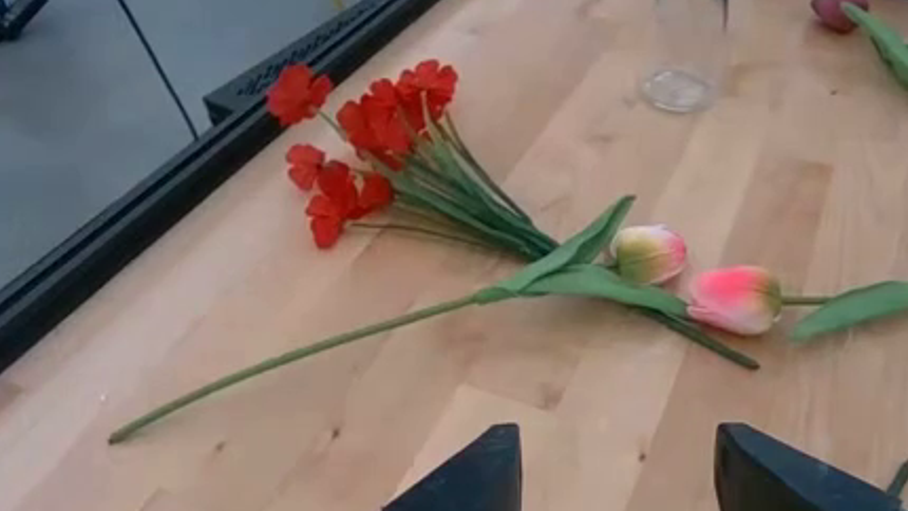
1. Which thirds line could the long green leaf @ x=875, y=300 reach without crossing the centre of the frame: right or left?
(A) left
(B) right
(B) right
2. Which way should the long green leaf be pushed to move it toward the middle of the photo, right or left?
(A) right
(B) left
(B) left
